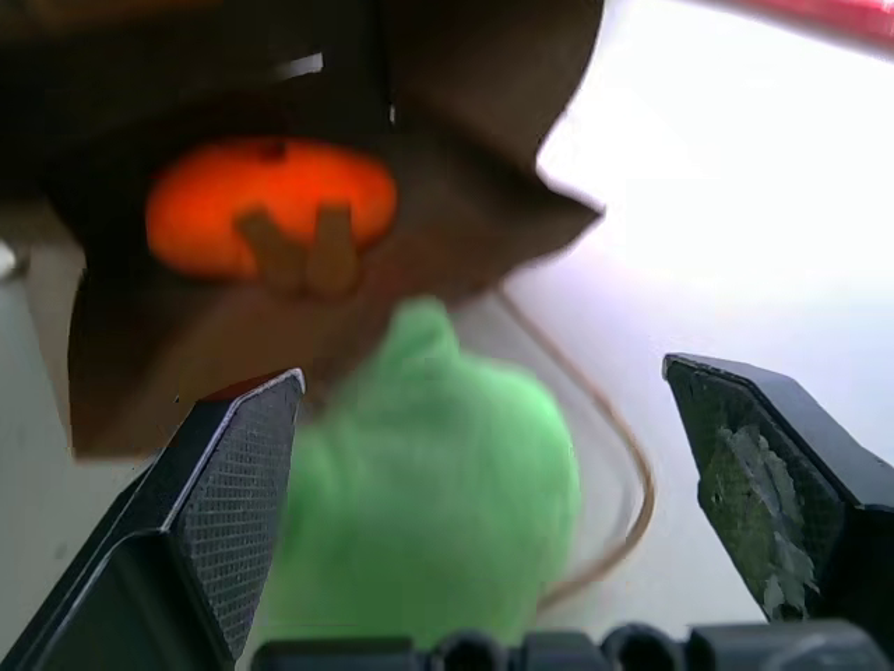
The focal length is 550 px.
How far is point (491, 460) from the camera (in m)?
0.131
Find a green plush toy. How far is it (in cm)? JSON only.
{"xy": [429, 517], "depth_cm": 12.2}
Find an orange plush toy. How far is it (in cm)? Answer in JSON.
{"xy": [281, 213], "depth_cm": 20.7}
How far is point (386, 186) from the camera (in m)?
0.226
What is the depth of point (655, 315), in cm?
22.0
